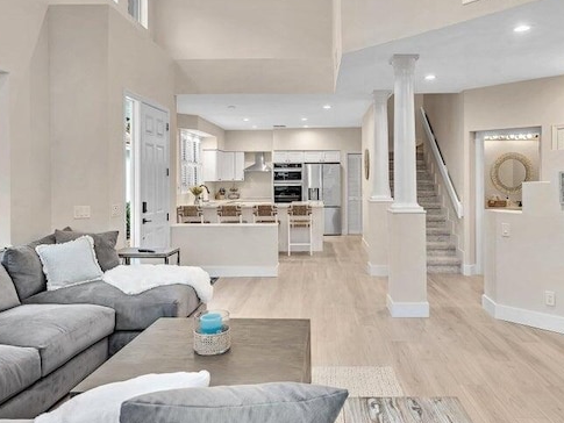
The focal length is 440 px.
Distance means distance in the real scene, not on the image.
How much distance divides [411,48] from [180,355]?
339 centimetres

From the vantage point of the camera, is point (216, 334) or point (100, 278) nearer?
point (216, 334)

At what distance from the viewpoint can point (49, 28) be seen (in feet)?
14.9

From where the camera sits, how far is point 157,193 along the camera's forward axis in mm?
6223

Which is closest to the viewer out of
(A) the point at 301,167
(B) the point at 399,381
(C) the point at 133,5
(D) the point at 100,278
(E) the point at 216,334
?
(E) the point at 216,334

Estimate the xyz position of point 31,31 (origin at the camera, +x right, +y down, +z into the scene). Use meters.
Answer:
(-2.38, -1.73, 4.31)

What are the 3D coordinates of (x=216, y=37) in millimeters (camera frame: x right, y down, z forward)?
(-1074, -2895, 7242)

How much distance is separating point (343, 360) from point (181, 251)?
151 inches

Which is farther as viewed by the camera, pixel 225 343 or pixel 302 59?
pixel 302 59

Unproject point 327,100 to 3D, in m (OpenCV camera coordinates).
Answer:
(0.79, -1.91, 7.41)

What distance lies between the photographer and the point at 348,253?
8318 millimetres

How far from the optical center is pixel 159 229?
20.8 feet

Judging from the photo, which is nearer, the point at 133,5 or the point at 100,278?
the point at 100,278

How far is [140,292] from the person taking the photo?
362 cm

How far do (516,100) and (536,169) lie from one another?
288 cm

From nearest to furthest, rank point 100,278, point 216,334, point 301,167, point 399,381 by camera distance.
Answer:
point 216,334
point 399,381
point 100,278
point 301,167

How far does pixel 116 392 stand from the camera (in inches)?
46.9

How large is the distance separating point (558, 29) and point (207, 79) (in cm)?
511

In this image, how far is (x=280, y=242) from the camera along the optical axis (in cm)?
862

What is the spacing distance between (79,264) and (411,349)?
289 centimetres

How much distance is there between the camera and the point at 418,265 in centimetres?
457

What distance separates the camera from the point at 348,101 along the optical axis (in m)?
7.39

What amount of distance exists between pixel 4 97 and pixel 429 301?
4.82m
